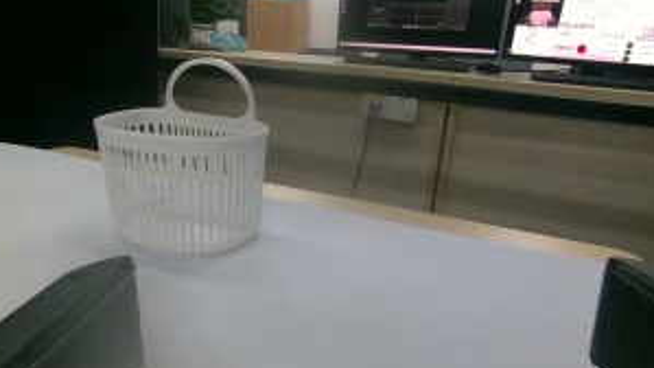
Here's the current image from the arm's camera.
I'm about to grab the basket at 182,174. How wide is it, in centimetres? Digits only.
12.6
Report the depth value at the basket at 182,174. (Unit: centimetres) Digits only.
34.0
